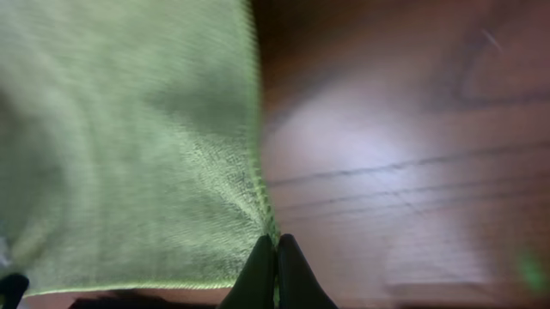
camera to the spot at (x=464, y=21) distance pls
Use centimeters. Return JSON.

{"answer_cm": 11.0}

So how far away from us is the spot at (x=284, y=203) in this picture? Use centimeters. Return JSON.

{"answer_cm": 19.9}

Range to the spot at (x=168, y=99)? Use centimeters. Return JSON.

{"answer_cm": 17.6}

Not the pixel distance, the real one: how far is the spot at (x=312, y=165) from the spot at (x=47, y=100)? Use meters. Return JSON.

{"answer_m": 0.199}

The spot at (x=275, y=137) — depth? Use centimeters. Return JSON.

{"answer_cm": 17.2}

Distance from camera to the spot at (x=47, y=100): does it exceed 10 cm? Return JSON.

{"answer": true}

